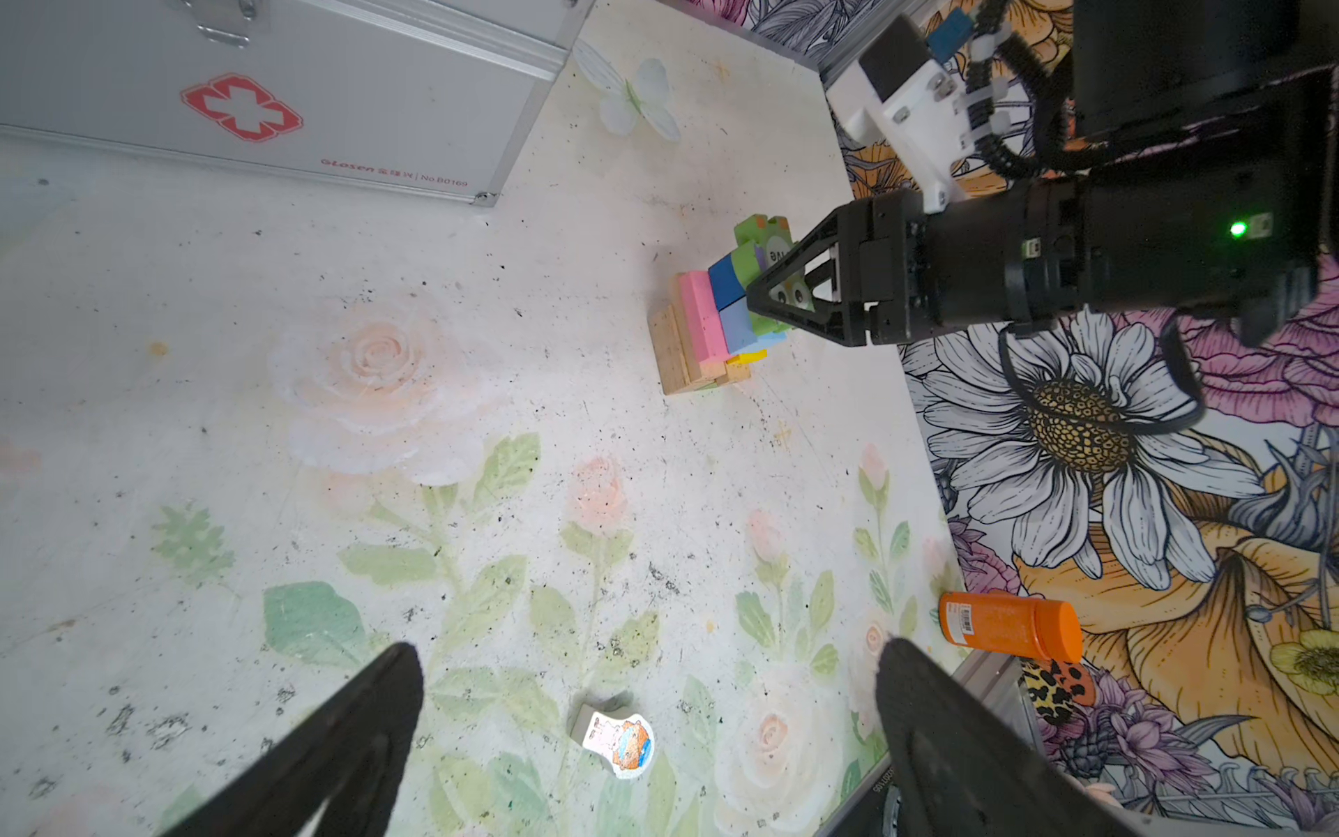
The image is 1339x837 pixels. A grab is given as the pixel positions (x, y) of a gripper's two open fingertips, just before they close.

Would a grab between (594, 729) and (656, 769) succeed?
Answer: No

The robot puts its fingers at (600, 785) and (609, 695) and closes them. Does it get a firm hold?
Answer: Yes

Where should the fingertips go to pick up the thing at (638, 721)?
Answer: [[597, 794], [619, 687]]

